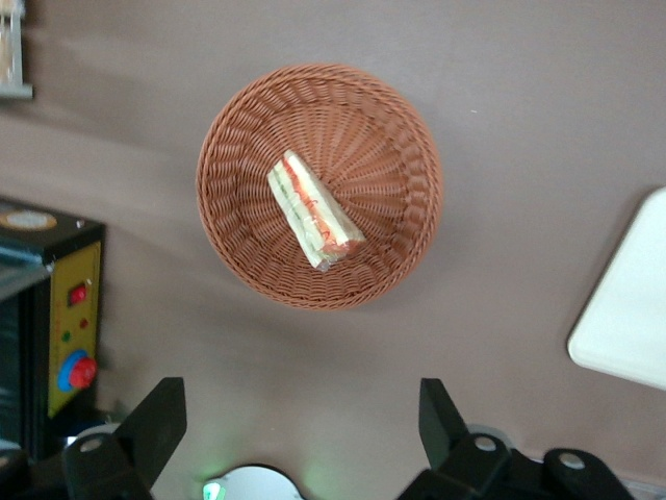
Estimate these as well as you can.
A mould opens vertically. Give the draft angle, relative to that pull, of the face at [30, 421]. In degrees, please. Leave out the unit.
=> 68
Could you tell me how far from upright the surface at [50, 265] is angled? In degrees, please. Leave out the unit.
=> 1
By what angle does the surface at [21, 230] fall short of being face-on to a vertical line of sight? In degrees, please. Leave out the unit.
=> 89
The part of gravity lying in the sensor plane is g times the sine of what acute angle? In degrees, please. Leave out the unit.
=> 18
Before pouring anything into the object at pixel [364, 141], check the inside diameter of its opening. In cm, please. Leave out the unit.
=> 27.4
